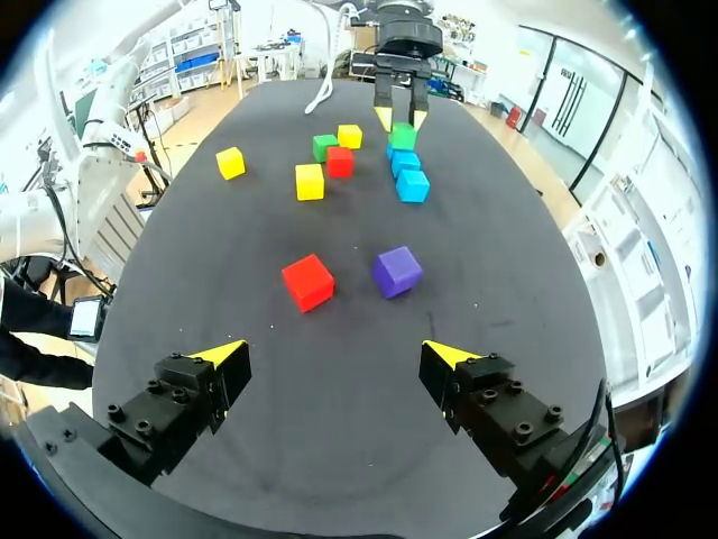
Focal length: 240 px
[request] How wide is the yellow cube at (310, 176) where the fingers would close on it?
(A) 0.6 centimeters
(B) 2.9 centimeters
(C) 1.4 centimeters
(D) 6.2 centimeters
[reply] (B)
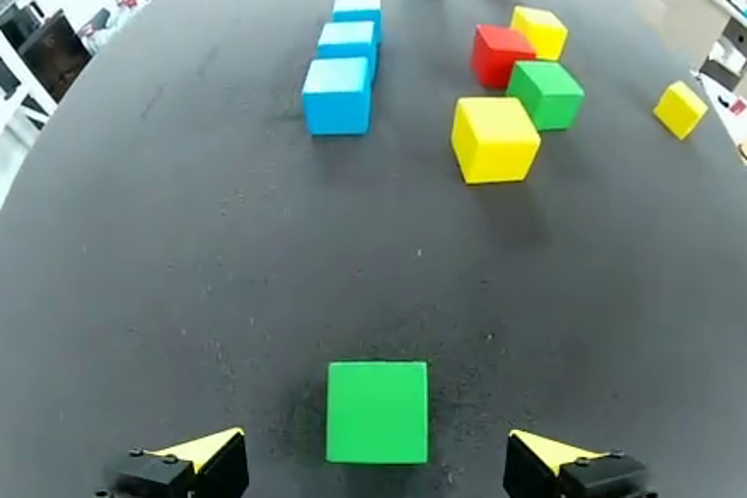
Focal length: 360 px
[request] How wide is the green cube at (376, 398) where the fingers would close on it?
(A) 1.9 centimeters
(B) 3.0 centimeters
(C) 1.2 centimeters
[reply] (B)
